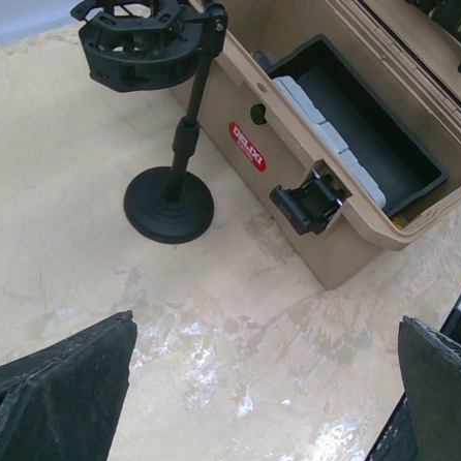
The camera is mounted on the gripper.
Query: Question for the scene: gripper goes 0.1 m ahead in its facing direction — is the black stand at [170, 202] still beyond it?
Result: Yes.
Query: The black stand at [170, 202] is to the right of the end effector, true?
Result: No.
